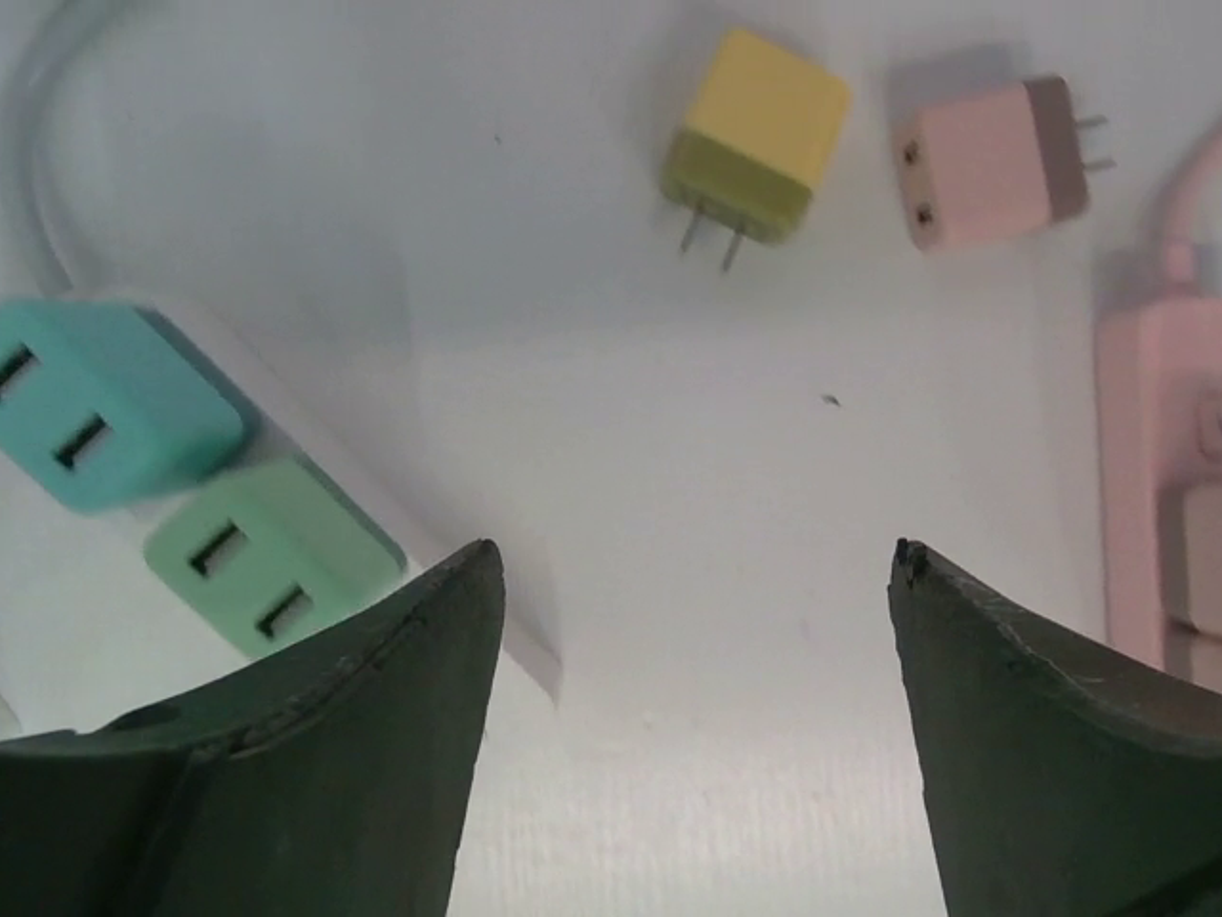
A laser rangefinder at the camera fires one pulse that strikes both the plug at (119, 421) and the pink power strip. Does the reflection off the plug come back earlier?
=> Yes.
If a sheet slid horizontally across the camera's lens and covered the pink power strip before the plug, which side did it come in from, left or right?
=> Right.
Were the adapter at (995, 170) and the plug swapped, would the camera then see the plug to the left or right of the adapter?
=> Right.
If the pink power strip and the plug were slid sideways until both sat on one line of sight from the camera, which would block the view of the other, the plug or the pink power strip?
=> The plug.
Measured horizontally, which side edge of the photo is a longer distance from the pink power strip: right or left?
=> Left.
